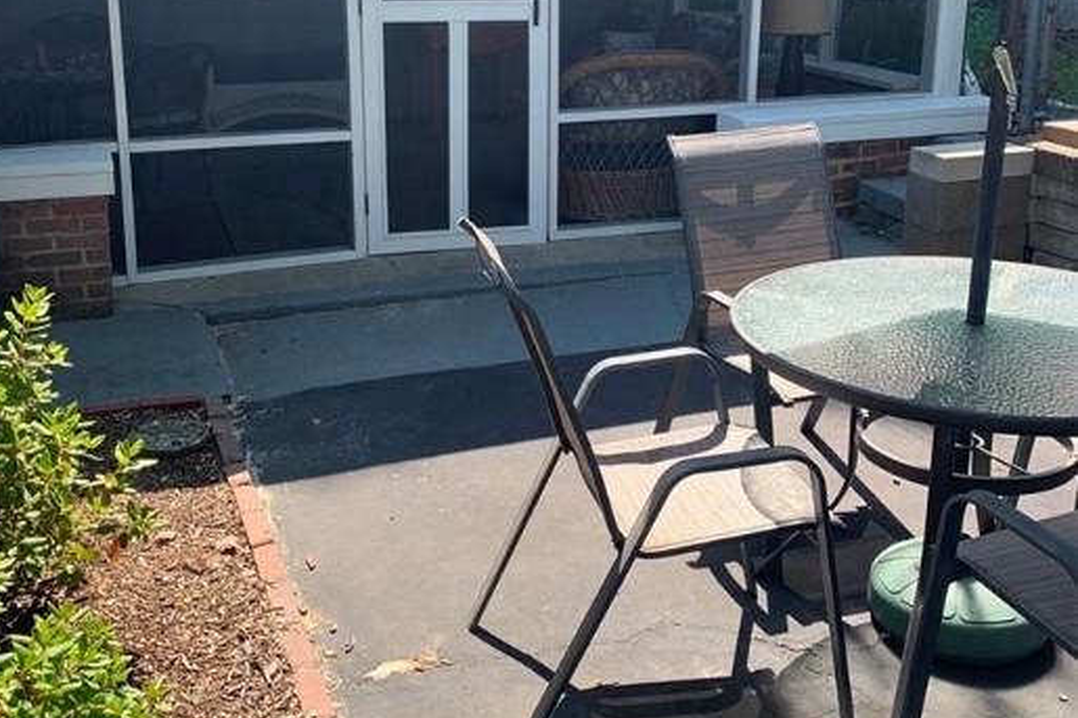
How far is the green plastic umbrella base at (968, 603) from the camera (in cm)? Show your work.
Edge pixels: (878, 553), (1030, 660)
Actual size: about 39.9 cm
Size in pixels = sqrt((1030 - 878)^2 + (660 - 553)^2) = 186 px
Focal length: about 1120 px
Distance from the camera = focal length * actual size / size in pixels = 1120 * 39.9 / 186 = 240.3 cm
